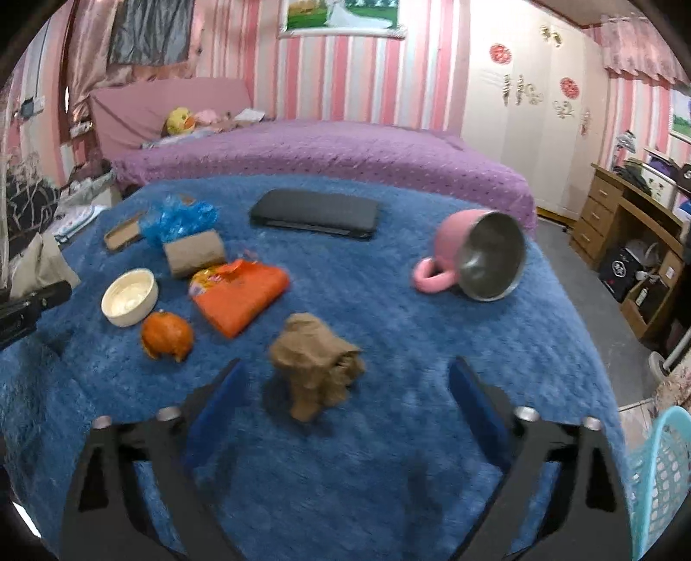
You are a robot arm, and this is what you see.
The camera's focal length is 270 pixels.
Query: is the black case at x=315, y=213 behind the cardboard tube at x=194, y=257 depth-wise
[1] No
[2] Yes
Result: 2
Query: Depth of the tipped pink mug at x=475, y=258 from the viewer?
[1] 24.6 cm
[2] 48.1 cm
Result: 1
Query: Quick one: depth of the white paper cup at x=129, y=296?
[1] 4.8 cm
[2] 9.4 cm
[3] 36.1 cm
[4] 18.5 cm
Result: 4
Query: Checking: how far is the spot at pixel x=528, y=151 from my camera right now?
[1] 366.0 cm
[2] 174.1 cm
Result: 2
